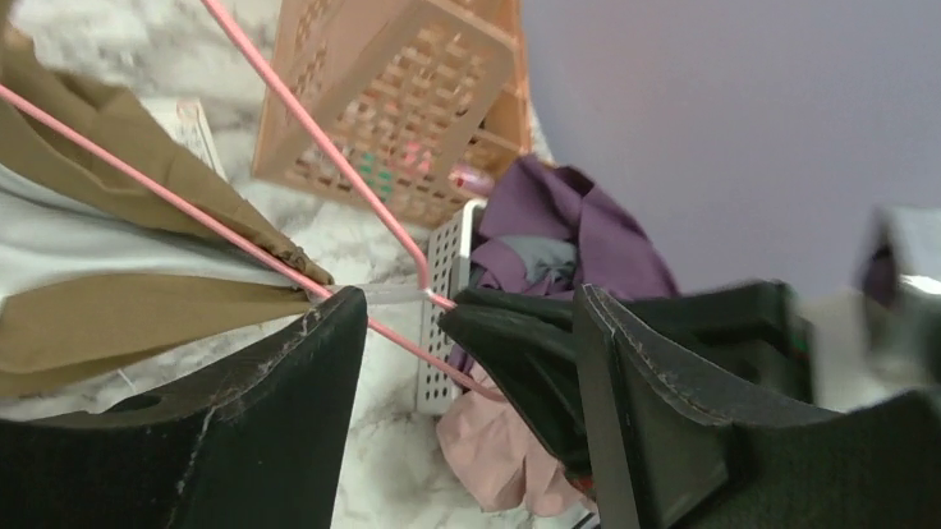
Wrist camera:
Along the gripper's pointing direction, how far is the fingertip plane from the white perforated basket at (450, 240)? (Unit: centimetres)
Looks like 27.0 cm.

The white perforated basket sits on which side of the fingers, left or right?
Looks like left.

